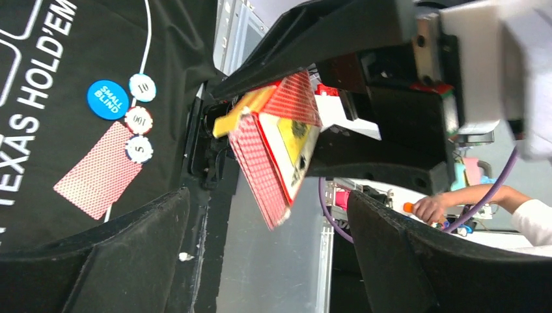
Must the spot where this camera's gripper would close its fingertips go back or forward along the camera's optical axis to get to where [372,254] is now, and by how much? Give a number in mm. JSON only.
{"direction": "back", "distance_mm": 41}

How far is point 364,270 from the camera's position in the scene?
11.9 centimetres

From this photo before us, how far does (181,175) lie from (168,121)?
0.281 ft

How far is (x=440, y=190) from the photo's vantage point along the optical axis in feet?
0.515

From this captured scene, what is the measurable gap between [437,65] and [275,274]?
0.581 metres

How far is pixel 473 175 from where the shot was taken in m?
1.943

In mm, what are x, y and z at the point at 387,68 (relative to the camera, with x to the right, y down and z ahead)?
(68, -53, 163)

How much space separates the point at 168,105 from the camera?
0.431 metres

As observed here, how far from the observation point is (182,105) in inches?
17.61

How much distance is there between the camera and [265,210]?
148mm

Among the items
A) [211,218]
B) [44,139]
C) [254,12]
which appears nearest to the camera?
[44,139]

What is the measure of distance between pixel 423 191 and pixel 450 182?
0.049 feet

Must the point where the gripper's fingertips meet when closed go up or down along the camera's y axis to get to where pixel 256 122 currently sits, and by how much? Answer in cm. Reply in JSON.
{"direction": "up", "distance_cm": 3.5}

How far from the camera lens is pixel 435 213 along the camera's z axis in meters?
0.926

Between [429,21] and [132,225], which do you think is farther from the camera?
[429,21]

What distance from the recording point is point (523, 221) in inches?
33.40

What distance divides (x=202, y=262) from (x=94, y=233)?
412mm

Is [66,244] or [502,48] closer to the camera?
[66,244]

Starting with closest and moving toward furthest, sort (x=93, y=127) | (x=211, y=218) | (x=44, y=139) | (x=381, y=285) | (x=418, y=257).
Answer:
1. (x=418, y=257)
2. (x=381, y=285)
3. (x=44, y=139)
4. (x=93, y=127)
5. (x=211, y=218)

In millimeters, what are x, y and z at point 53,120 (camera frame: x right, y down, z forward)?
(-244, -43, 313)

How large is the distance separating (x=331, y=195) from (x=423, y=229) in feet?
2.598

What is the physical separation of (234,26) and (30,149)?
0.420 m

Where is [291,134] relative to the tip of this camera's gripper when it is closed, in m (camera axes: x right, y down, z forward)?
(0.015, -0.033, 0.020)

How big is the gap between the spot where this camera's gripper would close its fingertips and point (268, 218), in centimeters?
1.4

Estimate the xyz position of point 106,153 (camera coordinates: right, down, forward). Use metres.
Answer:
(-0.209, -0.007, 0.355)

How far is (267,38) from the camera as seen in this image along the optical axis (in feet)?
0.604
